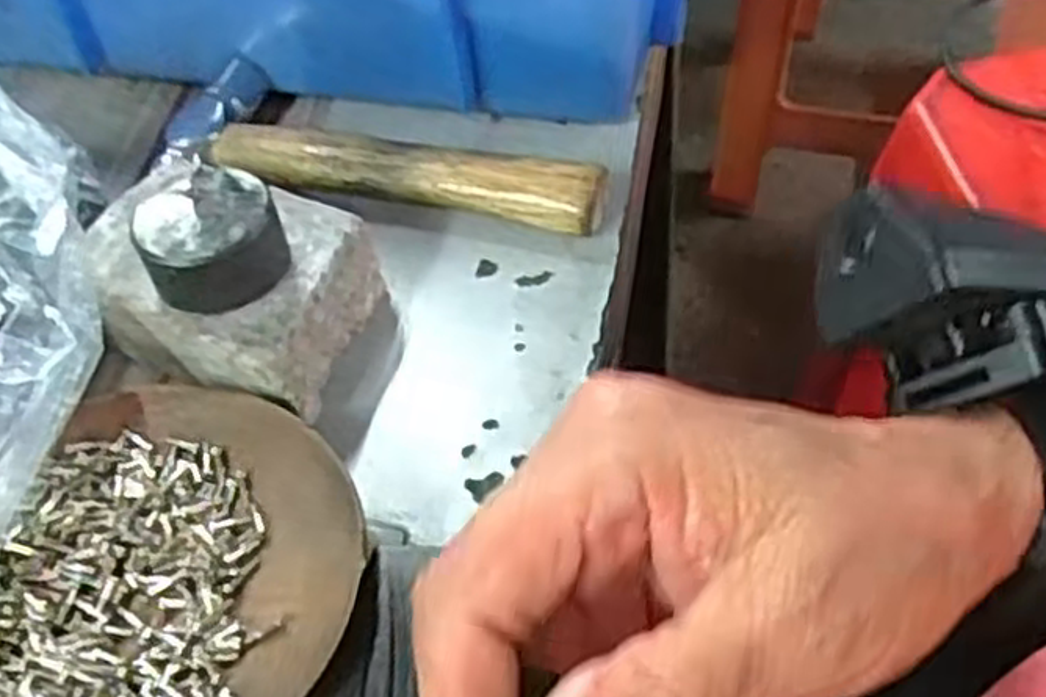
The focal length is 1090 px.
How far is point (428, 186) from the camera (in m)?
0.343
